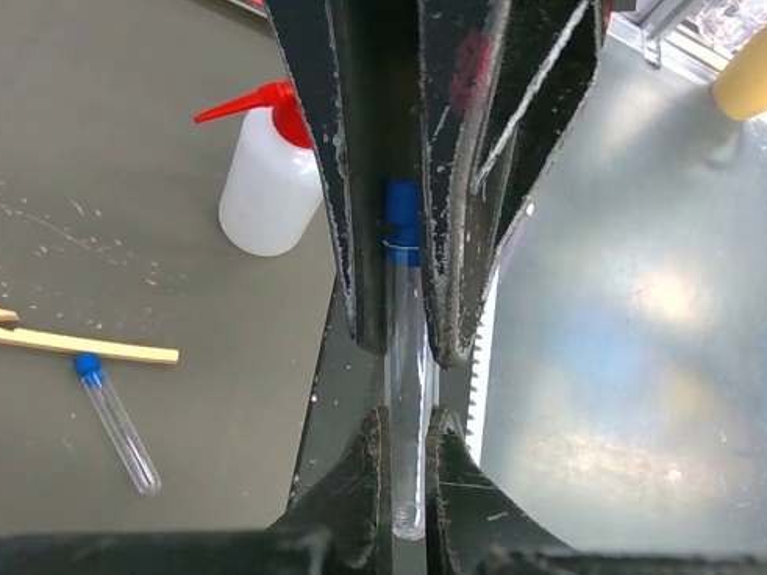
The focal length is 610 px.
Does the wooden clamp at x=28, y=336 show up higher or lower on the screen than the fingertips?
higher
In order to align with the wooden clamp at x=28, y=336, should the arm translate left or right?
left
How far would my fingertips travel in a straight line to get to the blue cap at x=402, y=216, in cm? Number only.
5.3
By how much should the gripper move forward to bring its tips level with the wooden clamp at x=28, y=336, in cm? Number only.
13.5
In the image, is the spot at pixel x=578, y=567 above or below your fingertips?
below
